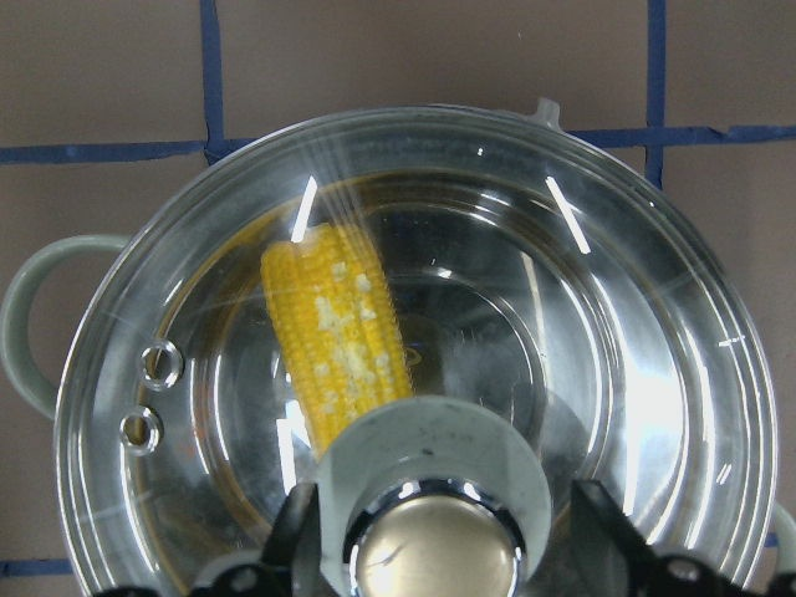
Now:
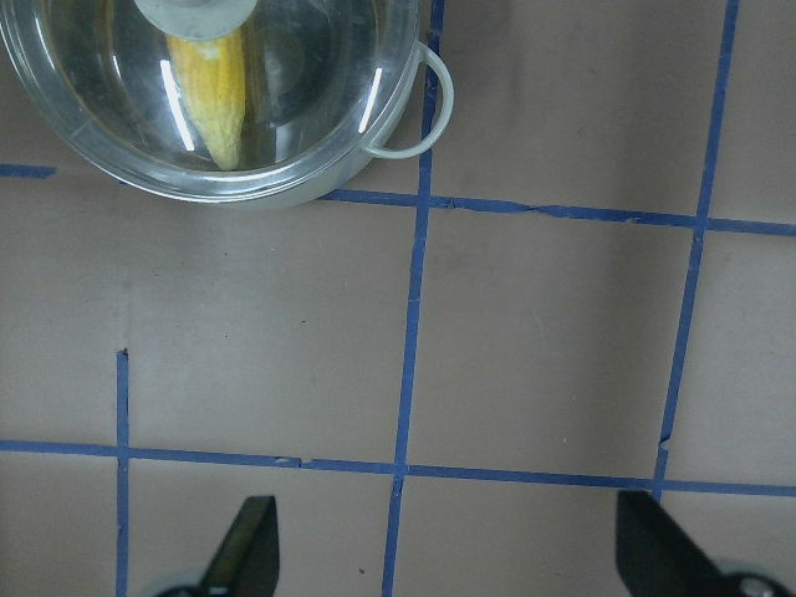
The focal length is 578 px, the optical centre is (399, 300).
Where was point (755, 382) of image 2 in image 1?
out of view
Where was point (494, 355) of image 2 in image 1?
out of view
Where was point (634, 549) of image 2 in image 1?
on the gripper
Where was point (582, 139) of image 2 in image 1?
out of view
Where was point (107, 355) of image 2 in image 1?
out of view
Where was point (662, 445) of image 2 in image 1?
out of view
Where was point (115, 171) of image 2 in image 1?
out of view
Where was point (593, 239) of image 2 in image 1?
out of view
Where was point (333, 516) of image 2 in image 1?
out of view
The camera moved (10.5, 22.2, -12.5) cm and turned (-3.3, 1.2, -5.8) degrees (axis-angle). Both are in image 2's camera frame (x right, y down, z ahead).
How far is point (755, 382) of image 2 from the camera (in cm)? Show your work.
Same point in image 1: out of view, so can't triangulate
Depth by eye: about 51.1 cm
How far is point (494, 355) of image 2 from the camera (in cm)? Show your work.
Same point in image 1: out of view, so can't triangulate
Depth by eye: about 50.1 cm
